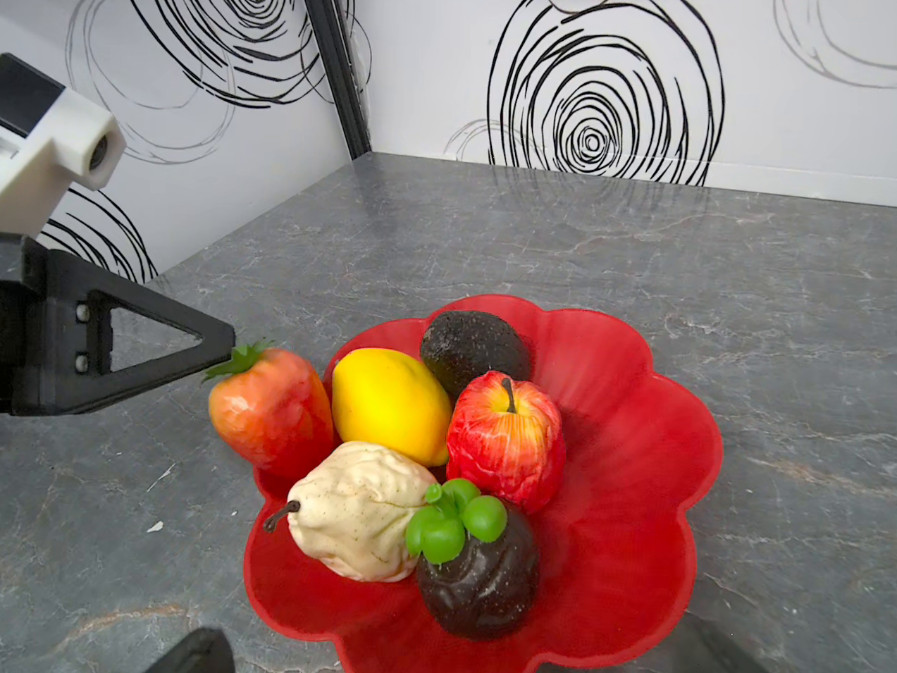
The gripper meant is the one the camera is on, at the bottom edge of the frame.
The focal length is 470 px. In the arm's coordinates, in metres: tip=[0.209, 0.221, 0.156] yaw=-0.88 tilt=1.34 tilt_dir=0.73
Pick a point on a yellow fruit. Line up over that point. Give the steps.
Yellow fruit: at (392, 407)
Spot straight below the gripper: below the image
Gap right in the image: about -0.047 m
Gap up in the image: about 0.161 m
Image right, in the arm's axes = (cos(yaw), sin(yaw)) = (cos(-0.88), sin(-0.88)) = (0.637, -0.771)
Image up, in the arm's axes = (-sin(yaw), cos(yaw)) = (0.771, 0.637)
Move = gap right * image right + gap up * image up = -0.047 * (0.637, -0.771) + 0.161 * (0.771, 0.637) = (0.094, 0.139) m
New position = tip + move = (0.209, 0.221) + (0.094, 0.139) = (0.303, 0.360) m
Length of the move = sqrt(0.094^2 + 0.139^2) = 0.168 m
Lined up before moving (within 0.02 m)? 0.168 >= 0.02, so no
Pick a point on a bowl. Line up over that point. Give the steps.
Bowl: at (642, 434)
Spot straight below the gripper: below the image
Gap right in the image: about 0.093 m
Gap up in the image: about 0.147 m
Image right, in the arm's axes = (cos(yaw), sin(yaw)) = (cos(-0.88), sin(-0.88)) = (0.637, -0.771)
Image up, in the arm's axes = (-sin(yaw), cos(yaw)) = (0.771, 0.637)
Move = gap right * image right + gap up * image up = 0.093 * (0.637, -0.771) + 0.147 * (0.771, 0.637) = (0.173, 0.022) m
New position = tip + move = (0.209, 0.221) + (0.173, 0.022) = (0.382, 0.243) m
Length of the move = sqrt(0.173^2 + 0.022^2) = 0.174 m
Lined up before moving (within 0.02 m)? 0.174 >= 0.02, so no
